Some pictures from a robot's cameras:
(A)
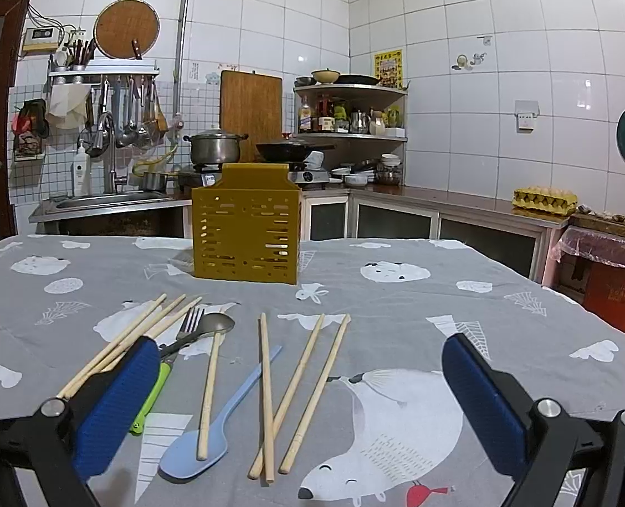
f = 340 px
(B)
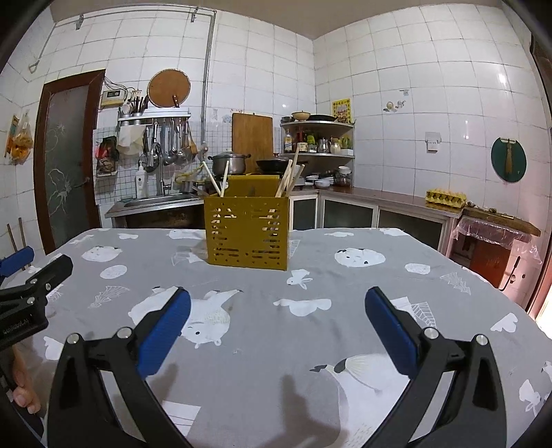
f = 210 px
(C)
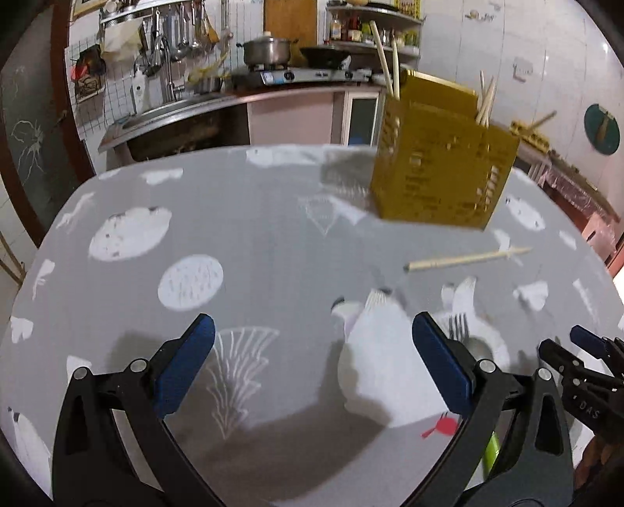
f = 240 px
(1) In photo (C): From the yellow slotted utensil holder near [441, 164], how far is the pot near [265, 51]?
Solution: 1162 mm
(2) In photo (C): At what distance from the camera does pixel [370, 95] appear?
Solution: 1242 mm
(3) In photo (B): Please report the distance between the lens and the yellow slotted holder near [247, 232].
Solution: 372 mm
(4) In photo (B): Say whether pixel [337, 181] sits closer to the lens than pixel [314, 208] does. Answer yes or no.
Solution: No
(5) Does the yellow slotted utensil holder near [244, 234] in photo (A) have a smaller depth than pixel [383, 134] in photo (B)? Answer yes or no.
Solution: Yes
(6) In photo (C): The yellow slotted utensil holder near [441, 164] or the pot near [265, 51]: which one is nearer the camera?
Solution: The yellow slotted utensil holder
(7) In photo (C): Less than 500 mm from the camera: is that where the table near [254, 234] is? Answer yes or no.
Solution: Yes
